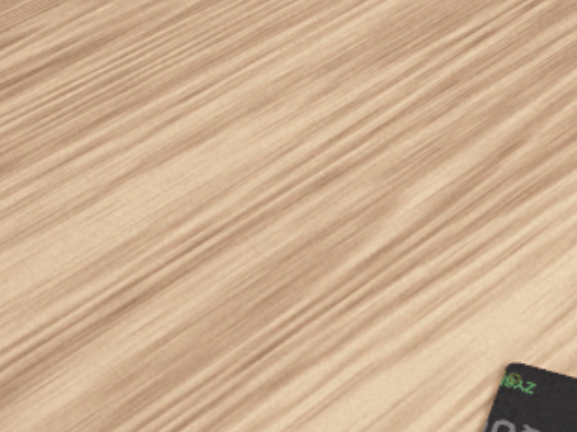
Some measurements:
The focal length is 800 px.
What's the camera's distance to the surface at [370, 197]? In cm, please. No need to be exact.
Answer:
30 centimetres
Give an estimate of the distance between the surface at [171, 393] and the surface at [216, 201]. In cm, please. No need to be exact.
Answer:
9 centimetres
Kindly provide the distance between the surface at [509, 23] and the surface at [197, 364]. In cm, please. No need to be exact.
Answer:
23 centimetres
Tell me how far into the scene the surface at [453, 147] sits, measured from the camera. In cm, please. No need to be exact.
Answer:
31 centimetres
